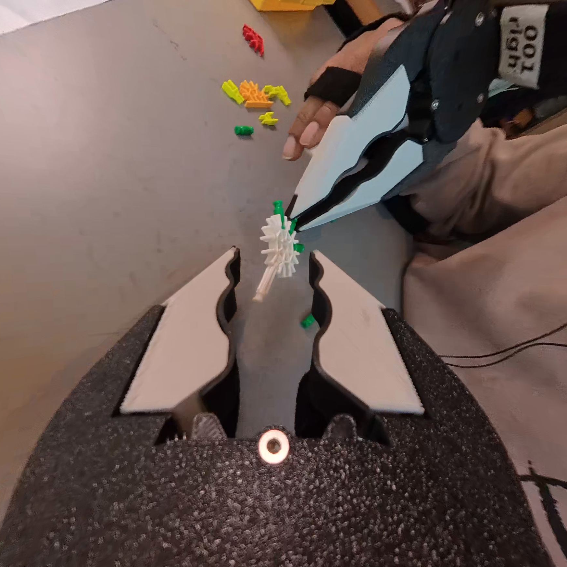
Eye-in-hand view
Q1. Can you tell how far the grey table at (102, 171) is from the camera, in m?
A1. Roughly 0.141 metres

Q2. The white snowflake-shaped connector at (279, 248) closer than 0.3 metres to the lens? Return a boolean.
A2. True

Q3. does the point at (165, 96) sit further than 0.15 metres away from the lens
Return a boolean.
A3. True

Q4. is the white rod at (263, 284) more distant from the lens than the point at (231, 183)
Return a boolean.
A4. False

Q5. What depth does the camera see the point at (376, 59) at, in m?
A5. Roughly 0.140 metres

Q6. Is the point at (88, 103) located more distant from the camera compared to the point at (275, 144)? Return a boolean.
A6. False

